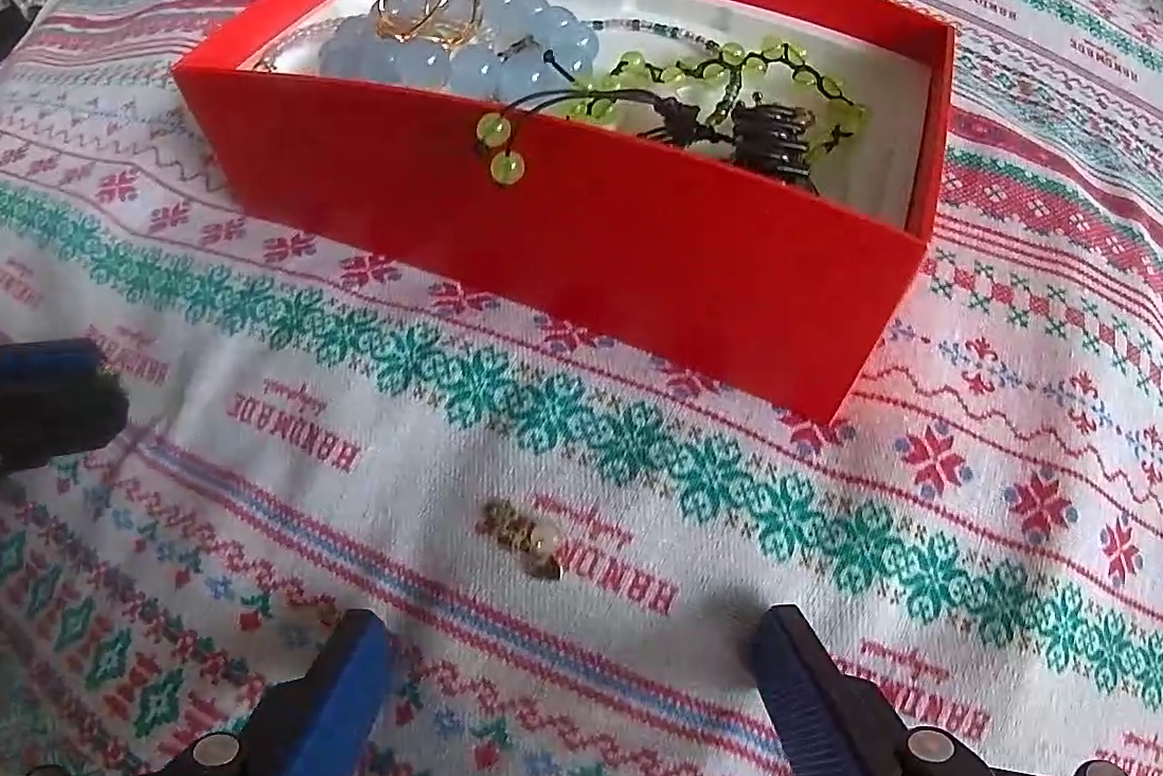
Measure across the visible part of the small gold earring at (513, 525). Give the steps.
Actual span ≈ 2.0 cm
Edge pixels: (487, 502), (562, 568)
Apparent span = √((562 − 487)² + (568 − 502)²) = 100 px
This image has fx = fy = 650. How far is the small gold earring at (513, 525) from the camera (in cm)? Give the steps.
Depth = focal length × actual span / apparent span = 650 × 2.0 / 100 = 13.0 cm
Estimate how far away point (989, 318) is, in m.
0.141
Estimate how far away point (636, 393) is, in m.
0.137
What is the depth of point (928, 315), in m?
0.144
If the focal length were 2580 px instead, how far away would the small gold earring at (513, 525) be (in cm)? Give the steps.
Depth = focal length × actual span / apparent span = 2580 × 2.0 / 100 = 51.6 cm
